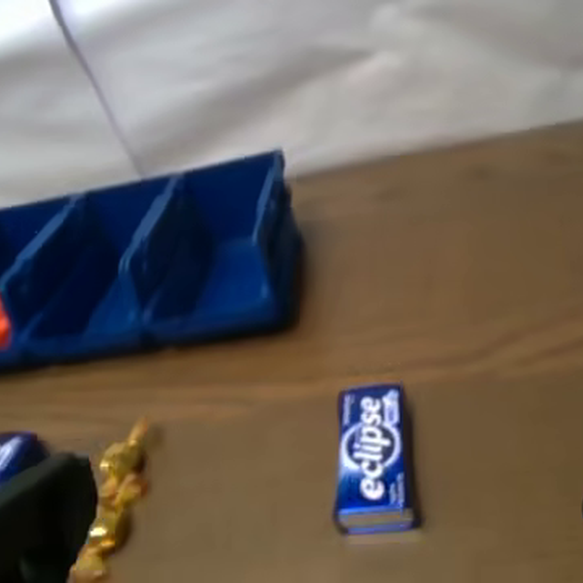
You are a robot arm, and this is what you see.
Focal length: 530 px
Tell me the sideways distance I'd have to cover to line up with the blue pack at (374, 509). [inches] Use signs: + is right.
+0.5
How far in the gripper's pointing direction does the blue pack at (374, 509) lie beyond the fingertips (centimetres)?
9.7
